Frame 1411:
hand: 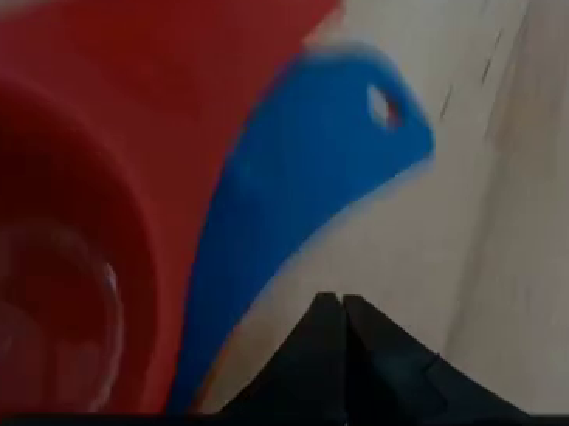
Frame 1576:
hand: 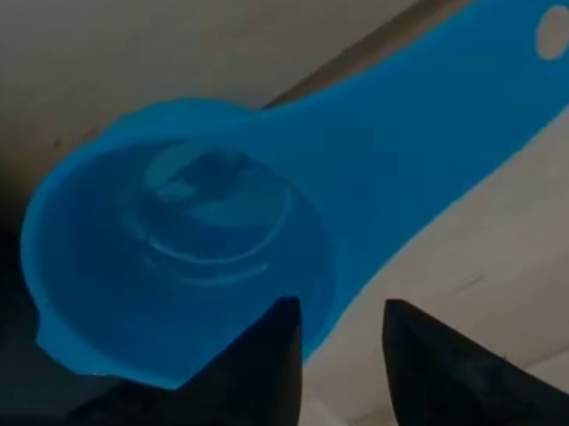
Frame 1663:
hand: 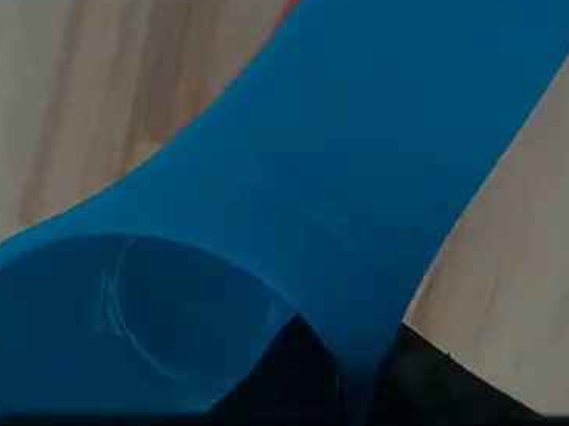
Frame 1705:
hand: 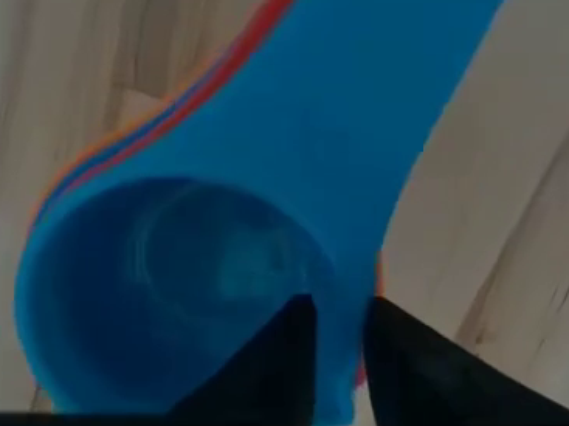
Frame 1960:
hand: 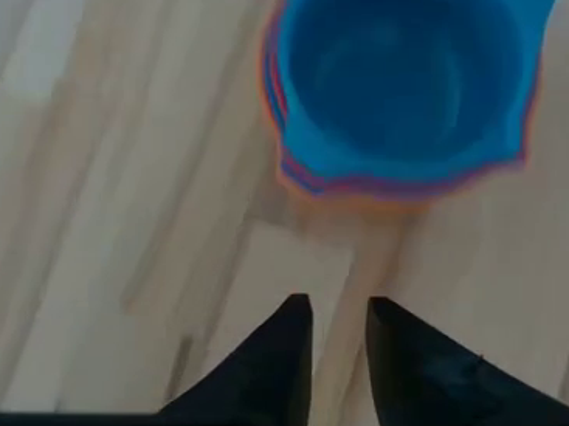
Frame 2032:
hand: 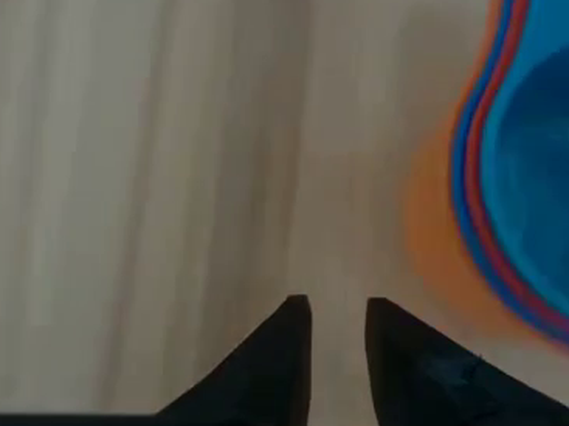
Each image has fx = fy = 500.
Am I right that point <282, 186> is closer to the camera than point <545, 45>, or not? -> no
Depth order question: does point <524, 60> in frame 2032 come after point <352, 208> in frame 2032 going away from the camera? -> no
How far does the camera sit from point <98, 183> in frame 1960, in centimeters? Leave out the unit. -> 20.6
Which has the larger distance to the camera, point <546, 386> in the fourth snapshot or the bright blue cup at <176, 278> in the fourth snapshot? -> point <546, 386> in the fourth snapshot
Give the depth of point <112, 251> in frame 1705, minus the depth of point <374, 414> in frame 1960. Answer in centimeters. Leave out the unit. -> -5.6
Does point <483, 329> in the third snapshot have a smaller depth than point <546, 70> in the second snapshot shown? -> no
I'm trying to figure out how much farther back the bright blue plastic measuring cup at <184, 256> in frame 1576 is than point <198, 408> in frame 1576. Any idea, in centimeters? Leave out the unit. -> 9.3
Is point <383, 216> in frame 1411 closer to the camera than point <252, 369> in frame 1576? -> no
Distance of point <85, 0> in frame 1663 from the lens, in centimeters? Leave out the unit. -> 18.4
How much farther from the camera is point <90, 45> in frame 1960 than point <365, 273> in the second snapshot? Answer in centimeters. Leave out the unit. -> 10.3
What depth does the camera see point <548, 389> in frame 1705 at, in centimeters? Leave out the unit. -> 19.5
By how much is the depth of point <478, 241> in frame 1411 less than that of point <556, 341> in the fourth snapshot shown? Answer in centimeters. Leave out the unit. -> 3.3
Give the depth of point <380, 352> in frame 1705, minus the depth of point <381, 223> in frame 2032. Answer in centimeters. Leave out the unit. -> -7.9
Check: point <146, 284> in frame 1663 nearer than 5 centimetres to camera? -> no
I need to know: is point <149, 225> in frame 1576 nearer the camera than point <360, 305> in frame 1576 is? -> yes
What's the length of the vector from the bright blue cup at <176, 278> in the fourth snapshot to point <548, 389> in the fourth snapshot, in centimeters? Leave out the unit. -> 15.6
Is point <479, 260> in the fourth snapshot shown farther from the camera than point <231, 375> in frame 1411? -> yes
